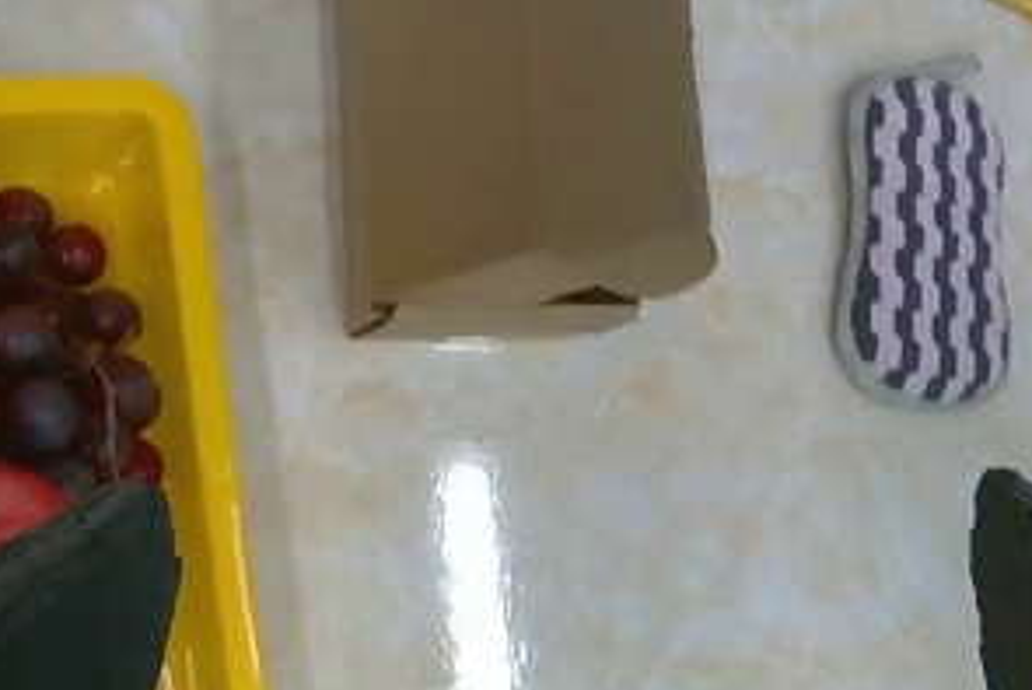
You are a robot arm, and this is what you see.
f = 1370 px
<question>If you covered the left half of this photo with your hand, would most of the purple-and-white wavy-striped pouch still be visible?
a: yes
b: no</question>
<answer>a</answer>
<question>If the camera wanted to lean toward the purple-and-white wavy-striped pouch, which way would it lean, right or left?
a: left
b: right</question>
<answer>b</answer>
